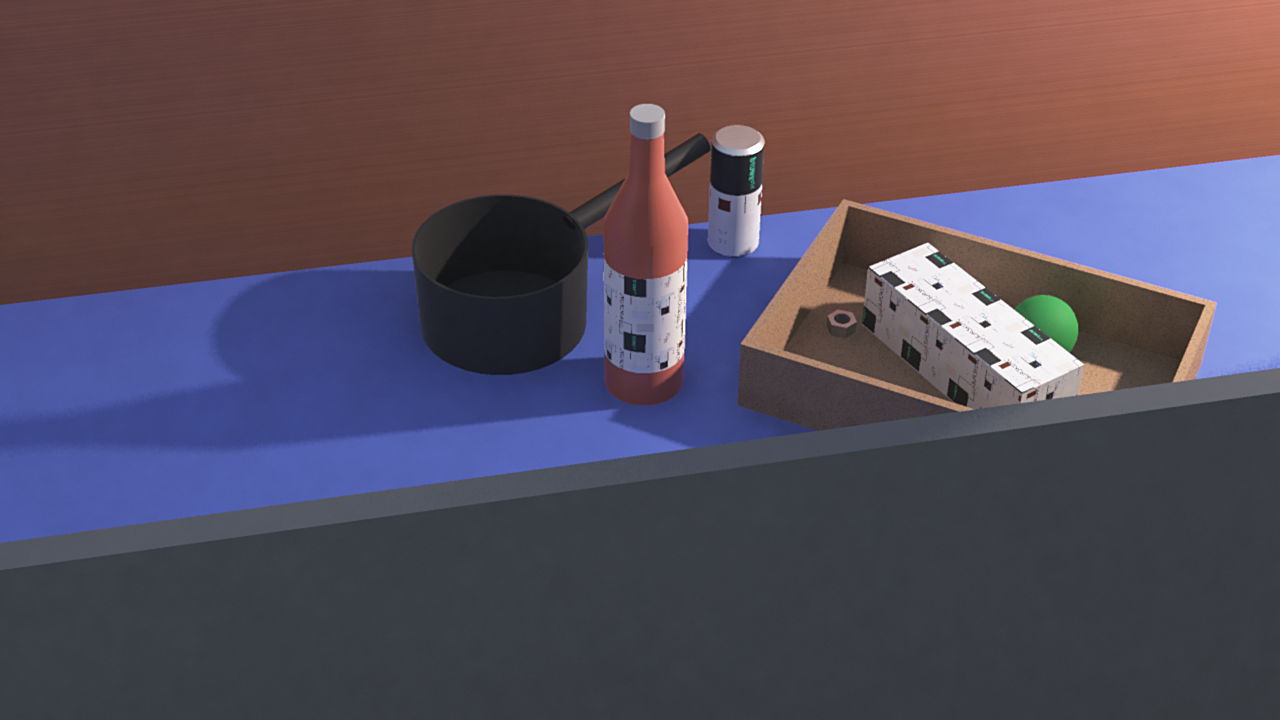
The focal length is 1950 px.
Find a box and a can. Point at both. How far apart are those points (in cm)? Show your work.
Box: at (963, 334), depth ≈ 181.2 cm
Can: at (735, 191), depth ≈ 196.9 cm
Gap in the image plane ≈ 25.1 cm
Depth gap = 196.9 − 181.2 = 15.7 cm
Straight-line distance = √(gap in the image plane² + depth gap²) = √(25.1² + 15.7²) = 29.6 cm
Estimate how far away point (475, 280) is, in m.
1.987
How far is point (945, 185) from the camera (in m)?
2.300
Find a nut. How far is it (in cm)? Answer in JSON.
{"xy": [841, 323], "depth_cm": 193.8}
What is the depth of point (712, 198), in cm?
199.3
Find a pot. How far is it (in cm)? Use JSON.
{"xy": [511, 264], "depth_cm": 199.5}
